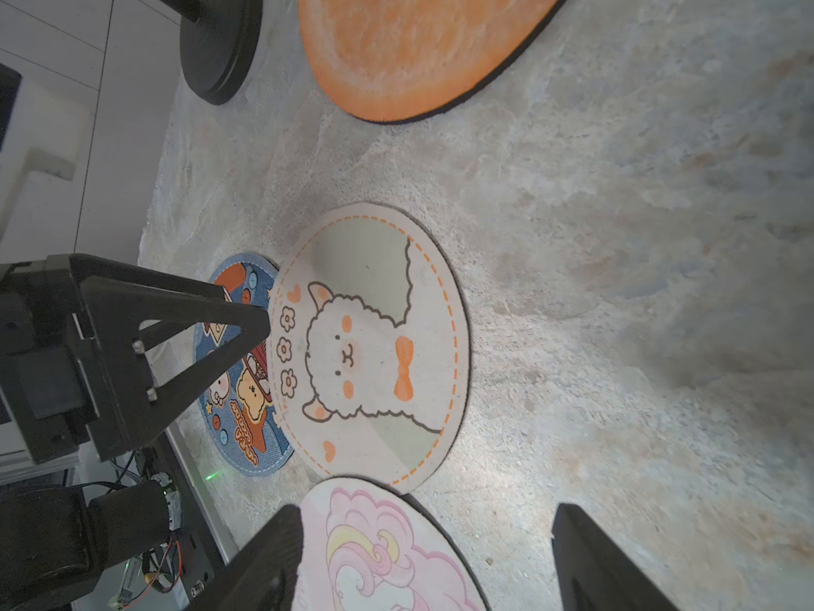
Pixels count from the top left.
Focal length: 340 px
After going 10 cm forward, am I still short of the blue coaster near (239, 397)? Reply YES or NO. YES
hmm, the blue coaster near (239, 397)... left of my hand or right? The answer is left.
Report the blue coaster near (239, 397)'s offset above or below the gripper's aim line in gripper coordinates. Go 11.3 cm down.
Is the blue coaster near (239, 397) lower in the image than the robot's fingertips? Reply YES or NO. NO.
